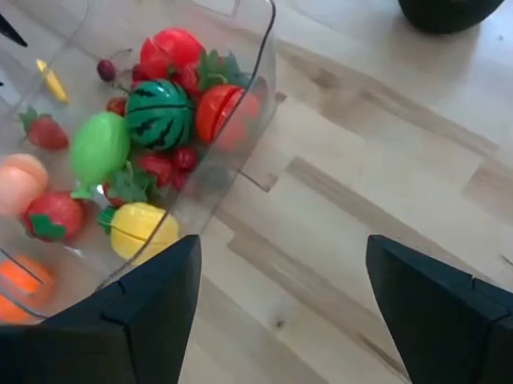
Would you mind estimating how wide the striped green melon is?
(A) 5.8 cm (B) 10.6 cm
A
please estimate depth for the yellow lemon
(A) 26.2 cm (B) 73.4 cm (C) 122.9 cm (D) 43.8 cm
A
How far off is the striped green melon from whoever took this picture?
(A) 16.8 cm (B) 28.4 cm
B
